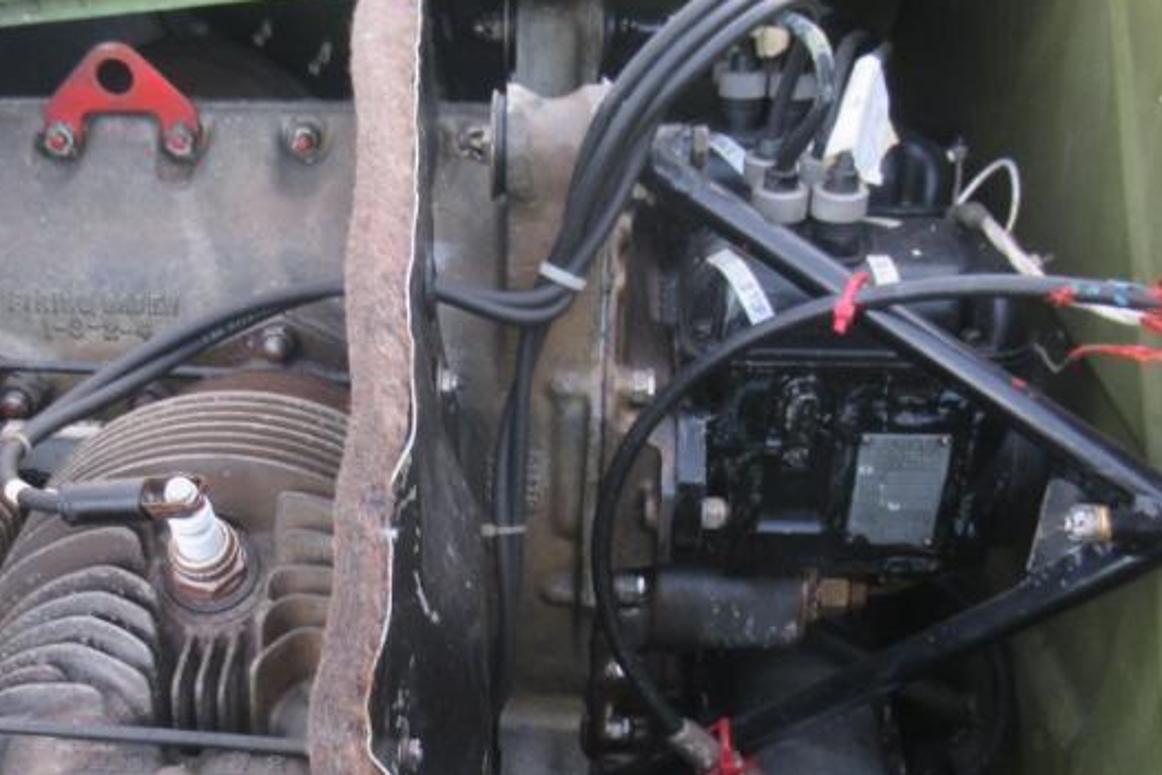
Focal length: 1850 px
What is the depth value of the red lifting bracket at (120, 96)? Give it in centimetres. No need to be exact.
It's roughly 85 cm from the lens.

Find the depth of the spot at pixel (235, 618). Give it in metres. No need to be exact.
0.70 m, roughly.

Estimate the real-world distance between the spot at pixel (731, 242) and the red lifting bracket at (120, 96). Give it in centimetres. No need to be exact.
Straight line: 30 cm.

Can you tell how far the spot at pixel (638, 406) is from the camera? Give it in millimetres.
Maybe 807 mm.

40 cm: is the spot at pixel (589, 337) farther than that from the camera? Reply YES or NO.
YES

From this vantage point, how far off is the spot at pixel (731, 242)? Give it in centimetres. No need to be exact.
I'd estimate 75 cm.

